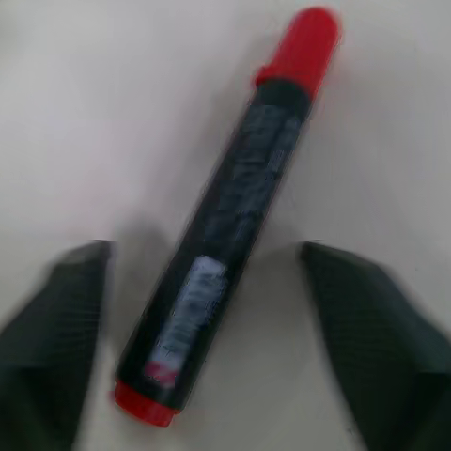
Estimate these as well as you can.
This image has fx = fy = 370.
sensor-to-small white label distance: 8.8 centimeters
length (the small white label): 3.1 centimeters
